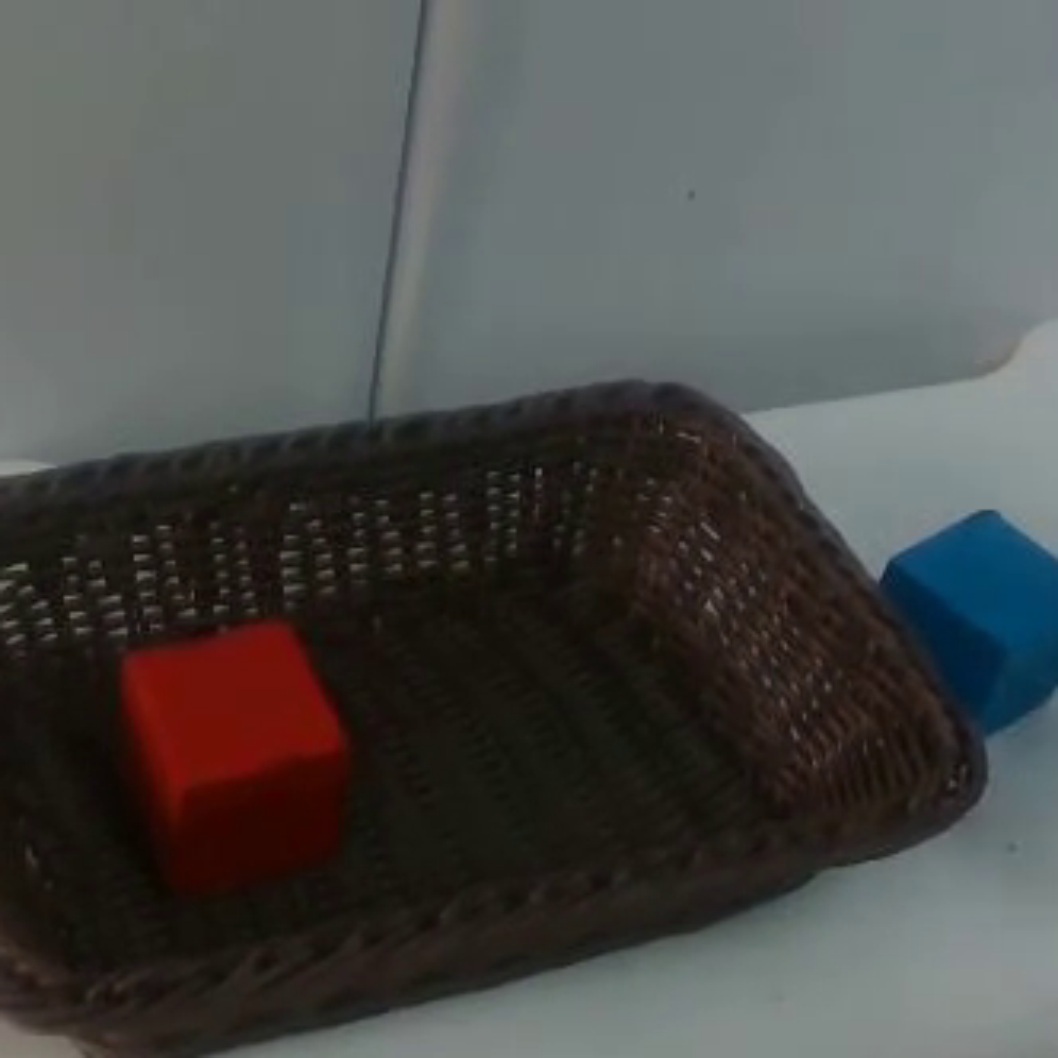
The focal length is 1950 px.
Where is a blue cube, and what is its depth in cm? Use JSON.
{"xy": [995, 616], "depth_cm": 61.0}
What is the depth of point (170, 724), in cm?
52.0
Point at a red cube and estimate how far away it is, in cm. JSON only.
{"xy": [231, 747], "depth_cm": 51.7}
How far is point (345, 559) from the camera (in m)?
0.616
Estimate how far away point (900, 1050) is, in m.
0.560
